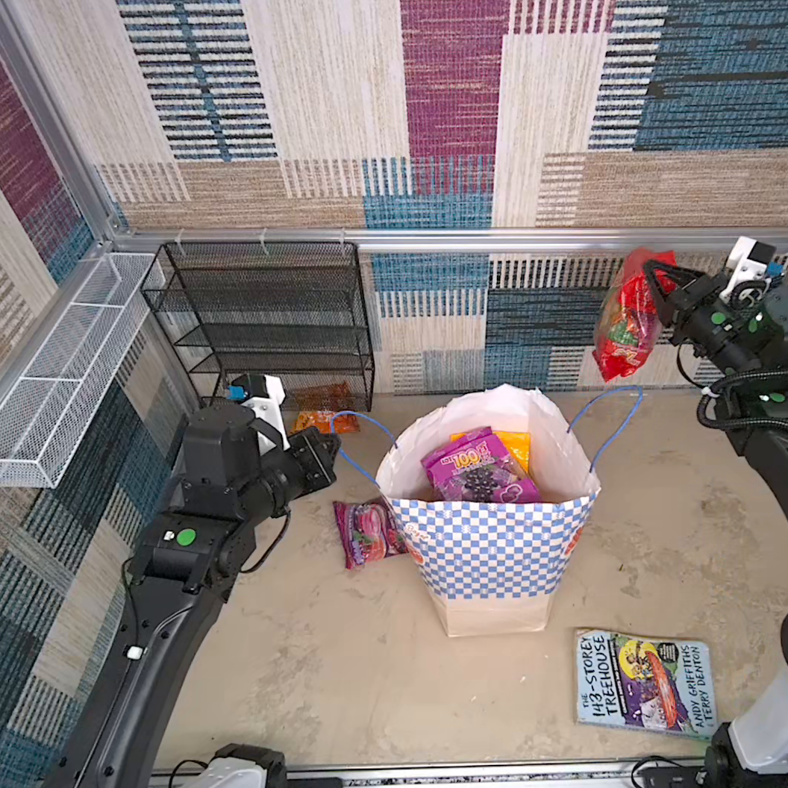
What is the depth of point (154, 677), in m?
0.42
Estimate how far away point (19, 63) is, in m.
0.74
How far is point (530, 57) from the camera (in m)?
0.78
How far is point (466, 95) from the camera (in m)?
0.81
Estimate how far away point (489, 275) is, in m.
1.06
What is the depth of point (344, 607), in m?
0.94
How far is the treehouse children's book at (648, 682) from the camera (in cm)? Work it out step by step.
Real size ≈ 13.3 cm
Edges: (643, 729), (652, 634)
Size in the image = √((652 − 643)² + (729 − 634)²) = 95 px
Focal length ≈ 570 px
Distance = focal length × real size ÷ size in the image = 570 × 13.3 ÷ 95 = 79.8 cm
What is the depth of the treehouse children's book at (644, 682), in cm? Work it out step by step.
Real size ≈ 19.7 cm
Edges: (575, 675), (713, 689)
Size in the image = √((713 − 575)² + (689 − 675)²) = 139 px
Distance = focal length × real size ÷ size in the image = 570 × 19.7 ÷ 139 = 80.8 cm
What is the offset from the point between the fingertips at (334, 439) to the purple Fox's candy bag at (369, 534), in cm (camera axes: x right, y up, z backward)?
0.7, -15.9, -26.6
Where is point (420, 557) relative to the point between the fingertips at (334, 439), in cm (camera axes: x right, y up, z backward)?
10.5, -16.2, -7.3
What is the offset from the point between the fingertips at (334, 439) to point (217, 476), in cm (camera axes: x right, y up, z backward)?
-6.1, -3.8, 21.6
